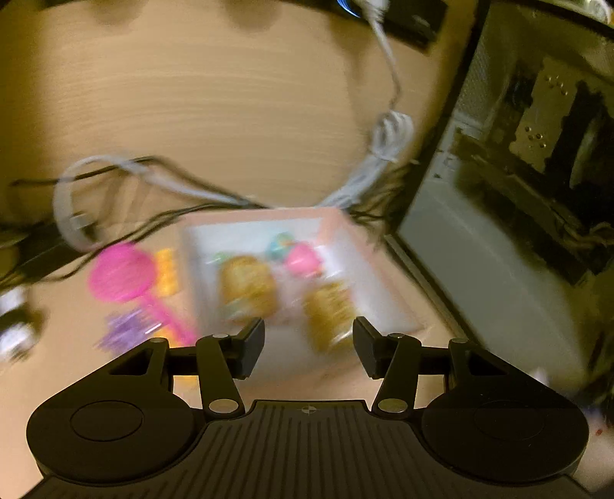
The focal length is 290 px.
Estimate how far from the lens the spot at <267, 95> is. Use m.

0.294 m

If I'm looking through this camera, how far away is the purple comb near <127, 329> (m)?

0.235 m

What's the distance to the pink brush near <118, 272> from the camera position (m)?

0.251 m

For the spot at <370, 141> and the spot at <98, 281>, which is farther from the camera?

the spot at <370, 141>

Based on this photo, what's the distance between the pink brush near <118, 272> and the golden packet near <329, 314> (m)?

0.221 m

